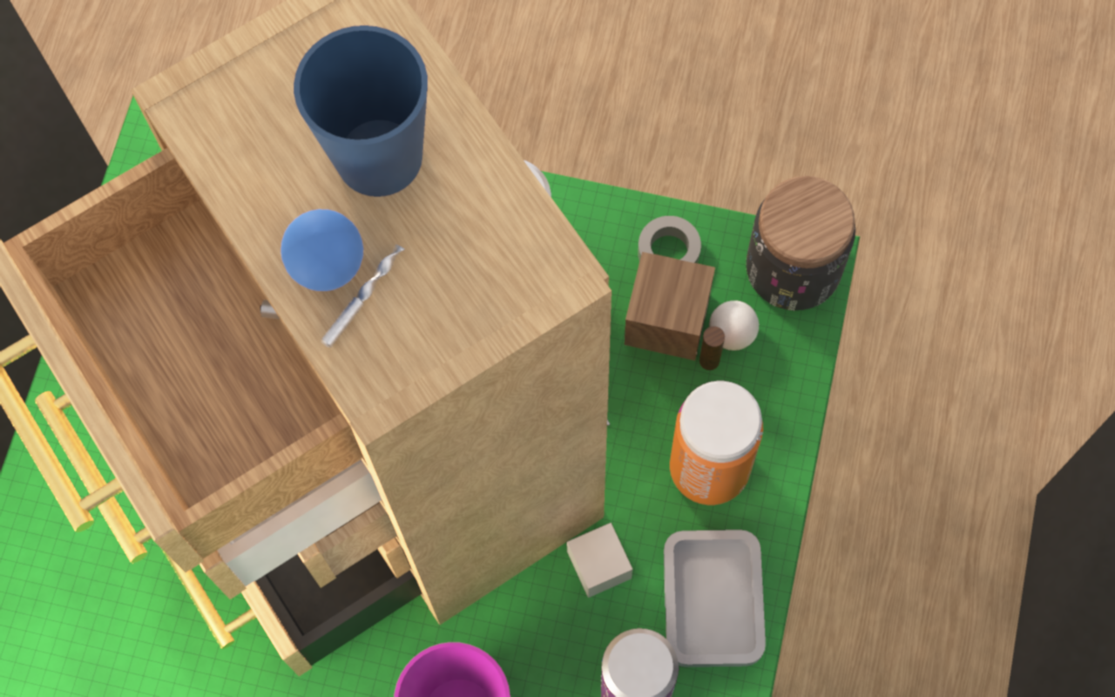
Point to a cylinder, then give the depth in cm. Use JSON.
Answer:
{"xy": [712, 348], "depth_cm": 138.4}

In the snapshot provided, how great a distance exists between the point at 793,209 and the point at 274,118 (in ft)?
1.712

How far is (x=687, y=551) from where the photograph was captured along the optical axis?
1382 mm

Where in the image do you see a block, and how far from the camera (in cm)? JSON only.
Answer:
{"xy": [599, 560], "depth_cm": 134.9}

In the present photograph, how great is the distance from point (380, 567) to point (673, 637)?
23.3 cm

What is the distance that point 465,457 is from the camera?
103.3cm

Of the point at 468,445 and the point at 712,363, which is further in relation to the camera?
the point at 712,363

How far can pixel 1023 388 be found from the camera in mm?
2082

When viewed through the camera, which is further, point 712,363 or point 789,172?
point 789,172

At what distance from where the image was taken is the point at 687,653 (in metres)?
1.355

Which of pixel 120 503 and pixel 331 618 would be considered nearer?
pixel 331 618

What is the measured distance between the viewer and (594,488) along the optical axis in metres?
1.293

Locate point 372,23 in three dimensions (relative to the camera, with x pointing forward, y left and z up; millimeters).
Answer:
(992, 104, 183)

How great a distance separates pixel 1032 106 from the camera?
2.206m

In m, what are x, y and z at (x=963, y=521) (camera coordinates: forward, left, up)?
(2.029, -0.467, -0.199)

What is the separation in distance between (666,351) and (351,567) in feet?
1.007

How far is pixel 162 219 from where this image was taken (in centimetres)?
105.1

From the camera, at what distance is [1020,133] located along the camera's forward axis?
2.194m

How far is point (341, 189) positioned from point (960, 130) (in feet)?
4.584
